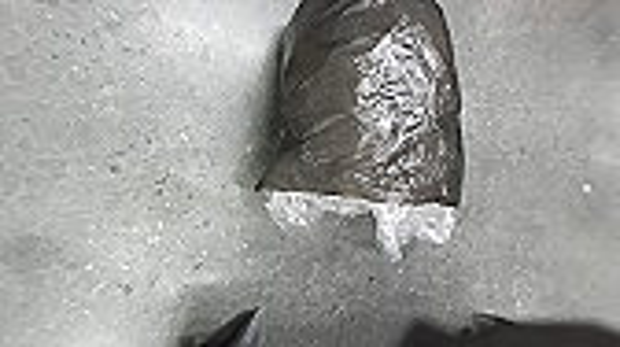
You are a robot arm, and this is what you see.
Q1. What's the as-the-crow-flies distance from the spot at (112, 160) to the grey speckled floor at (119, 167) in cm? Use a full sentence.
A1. The straight-line distance between the spot at (112, 160) and the grey speckled floor at (119, 167) is 1.4 cm.

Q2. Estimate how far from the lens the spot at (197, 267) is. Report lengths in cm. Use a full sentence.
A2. The distance between the lens and the spot at (197, 267) is 53.0 cm.

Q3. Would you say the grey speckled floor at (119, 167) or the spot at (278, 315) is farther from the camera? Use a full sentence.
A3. Of the grey speckled floor at (119, 167) and the spot at (278, 315), the more remote from the camera is the spot at (278, 315).

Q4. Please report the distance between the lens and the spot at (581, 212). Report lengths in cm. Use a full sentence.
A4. The spot at (581, 212) sits 90.8 cm from the camera.

